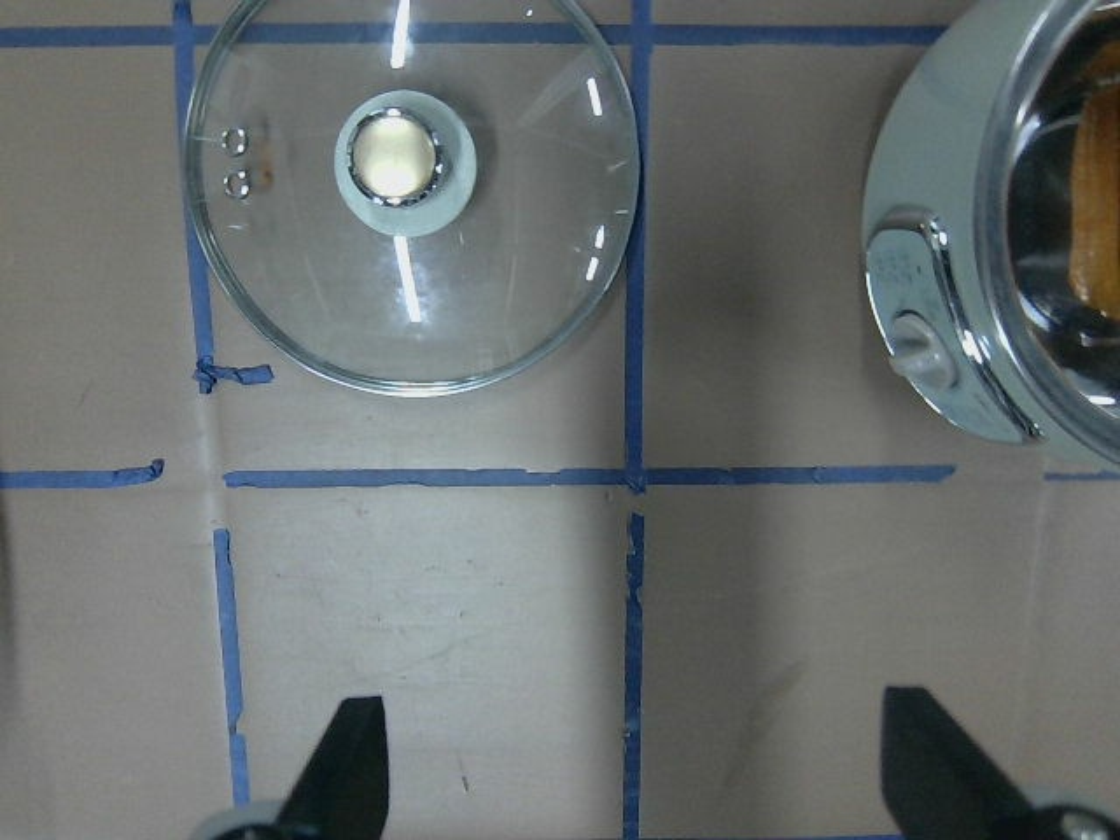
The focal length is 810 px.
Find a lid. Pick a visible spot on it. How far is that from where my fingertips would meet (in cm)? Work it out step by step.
Where the fingertips would meet: at (627, 713), depth: about 16.0 cm
Lid: at (508, 265), depth: about 44.5 cm
Ahead = object depth - fingertip depth = 44.5 - 16.0 = 28.5 cm
Right of the fingertips: about -4.4 cm
Down from the fingertips: about -14.3 cm
Straight-line distance = sqrt(ahead^2 + right^2 + down^2) = sqrt(28.5^2 + (-4.4)^2 + (-14.3)^2) = 32.2 cm
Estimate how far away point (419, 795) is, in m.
0.50
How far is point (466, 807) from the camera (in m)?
0.50
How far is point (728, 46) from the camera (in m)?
0.42
